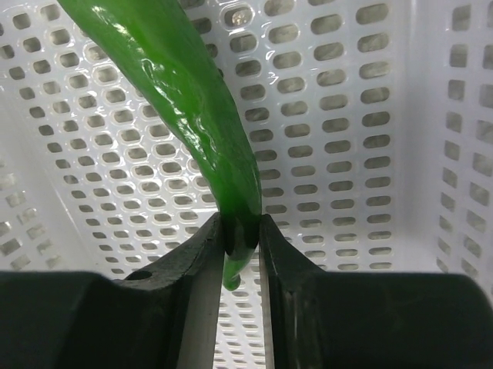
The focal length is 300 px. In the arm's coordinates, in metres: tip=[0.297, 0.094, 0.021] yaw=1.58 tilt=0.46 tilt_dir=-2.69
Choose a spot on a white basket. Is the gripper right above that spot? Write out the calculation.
White basket: pixel (363, 96)
Where the gripper would land: (241, 220)
Offset right in the picture ≈ 0.050 m
Offset up in the picture ≈ 0.061 m
Picture right, in the arm's axes = (cos(yaw), sin(yaw)) = (cos(1.58), sin(1.58)) = (-0.009, 1.000)
Picture up, in the arm's axes = (-sin(yaw), cos(yaw)) = (-1.000, -0.009)
Move = offset right · picture right + offset up · picture up = 0.050 · (-0.009, 1.000) + 0.061 · (-1.000, -0.009) = (-0.061, 0.049) m
Goal = tip + move = (0.297, 0.094) + (-0.061, 0.049) = (0.236, 0.143) m
Distance to move = √((-0.061)² + 0.049²) = 0.078 m
Lined up (within 0.02 m)? 0.078 ≥ 0.02, so no
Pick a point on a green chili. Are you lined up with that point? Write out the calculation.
Green chili: pixel (149, 38)
Where the gripper would land: (241, 220)
Offset right in the picture ≈ -0.020 m
Offset up in the picture ≈ 0.082 m
Picture right, in the arm's axes = (cos(yaw), sin(yaw)) = (cos(1.58), sin(1.58)) = (-0.009, 1.000)
Picture up, in the arm's axes = (-sin(yaw), cos(yaw)) = (-1.000, -0.009)
Move = offset right · picture right + offset up · picture up = -0.020 · (-0.009, 1.000) + 0.082 · (-1.000, -0.009) = (-0.082, -0.021) m
Goal = tip + move = (0.297, 0.094) + (-0.082, -0.021) = (0.215, 0.073) m
Distance to move = √((-0.082)² + (-0.021)²) = 0.085 m
Lined up (within 0.02 m)? 0.085 ≥ 0.02, so no
